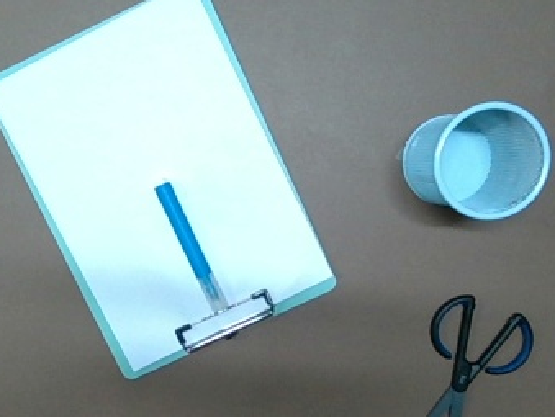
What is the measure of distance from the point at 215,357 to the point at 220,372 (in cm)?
1.5

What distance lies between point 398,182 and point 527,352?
0.669 feet

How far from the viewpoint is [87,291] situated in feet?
1.909

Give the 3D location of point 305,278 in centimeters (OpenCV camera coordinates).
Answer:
(2.5, 6.6, 59.5)

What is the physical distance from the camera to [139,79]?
576 mm

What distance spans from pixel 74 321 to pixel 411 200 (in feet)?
1.104

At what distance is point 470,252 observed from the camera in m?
0.608

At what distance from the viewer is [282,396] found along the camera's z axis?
601 mm

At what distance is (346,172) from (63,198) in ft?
0.863

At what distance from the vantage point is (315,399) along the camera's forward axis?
604 mm

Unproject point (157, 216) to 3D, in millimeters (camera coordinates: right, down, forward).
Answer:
(-111, 8, 583)

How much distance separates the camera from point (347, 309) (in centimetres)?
60.2

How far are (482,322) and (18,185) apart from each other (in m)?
0.454

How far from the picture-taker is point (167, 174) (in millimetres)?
582

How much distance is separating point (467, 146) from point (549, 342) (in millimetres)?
205

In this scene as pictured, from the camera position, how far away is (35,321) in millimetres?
580

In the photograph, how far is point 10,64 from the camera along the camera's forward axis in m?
0.569

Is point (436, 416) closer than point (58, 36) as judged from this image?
No

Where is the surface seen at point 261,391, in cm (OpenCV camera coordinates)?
(-1.6, 17.7, 59.9)
